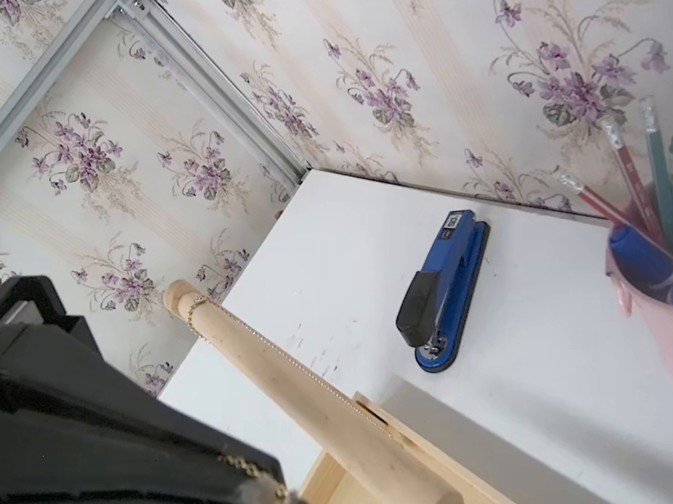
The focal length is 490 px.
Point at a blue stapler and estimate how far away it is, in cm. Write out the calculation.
Pixel: (434, 307)
Edge pixels: (418, 365), (460, 210)
Span in the image = √((460 − 418)² + (365 − 210)²) = 161 px
Physical span ≈ 14.9 cm
Depth = focal length × physical span / span in the image = 490 × 14.9 / 161 = 45.3 cm
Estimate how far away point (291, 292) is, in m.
0.68
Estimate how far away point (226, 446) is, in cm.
12.6
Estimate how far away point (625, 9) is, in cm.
29.6
